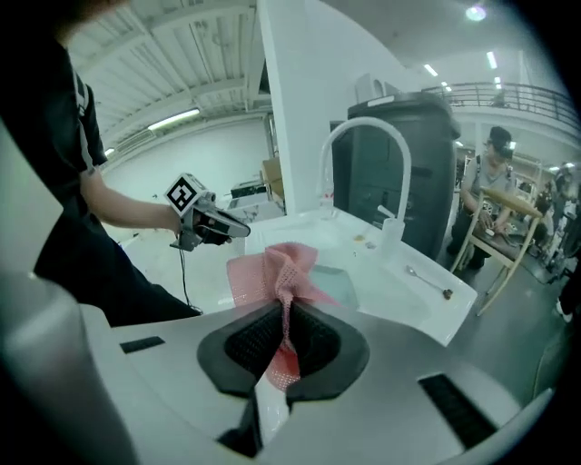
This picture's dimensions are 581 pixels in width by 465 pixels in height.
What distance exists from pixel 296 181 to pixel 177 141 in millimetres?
4369

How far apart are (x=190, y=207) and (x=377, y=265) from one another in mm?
493

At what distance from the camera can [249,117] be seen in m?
2.908

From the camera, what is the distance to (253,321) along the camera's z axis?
69 millimetres

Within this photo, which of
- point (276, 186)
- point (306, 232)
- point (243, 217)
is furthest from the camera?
point (276, 186)

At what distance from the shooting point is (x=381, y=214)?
0.650 m

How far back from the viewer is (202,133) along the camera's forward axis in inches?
113.62

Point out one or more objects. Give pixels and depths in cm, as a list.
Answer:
- pan (341,283): 48.0 cm

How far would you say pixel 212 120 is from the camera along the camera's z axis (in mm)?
2737

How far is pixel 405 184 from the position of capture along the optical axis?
0.787 feet

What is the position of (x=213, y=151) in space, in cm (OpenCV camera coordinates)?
(-203.3, -213.5, 313.8)

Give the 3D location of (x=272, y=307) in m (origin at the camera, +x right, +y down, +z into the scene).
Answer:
(-0.011, 0.054, 0.087)

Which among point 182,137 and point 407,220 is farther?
point 182,137

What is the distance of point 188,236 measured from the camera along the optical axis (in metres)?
0.264

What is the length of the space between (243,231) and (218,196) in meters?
3.914

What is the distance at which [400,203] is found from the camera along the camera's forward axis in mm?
269

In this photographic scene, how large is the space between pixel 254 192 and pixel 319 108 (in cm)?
128.3

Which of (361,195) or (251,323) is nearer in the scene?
(251,323)
